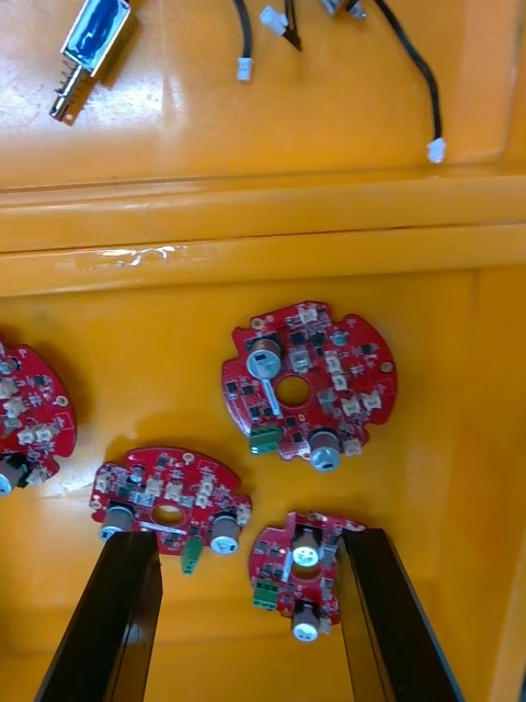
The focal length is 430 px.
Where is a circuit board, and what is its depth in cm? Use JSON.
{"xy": [350, 374], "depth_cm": 22.2}
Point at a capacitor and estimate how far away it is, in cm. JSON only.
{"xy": [225, 532], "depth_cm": 24.2}
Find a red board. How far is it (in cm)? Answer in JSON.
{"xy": [271, 554], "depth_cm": 27.3}
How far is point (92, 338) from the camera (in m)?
0.223
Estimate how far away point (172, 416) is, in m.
0.241
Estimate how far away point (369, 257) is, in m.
0.149
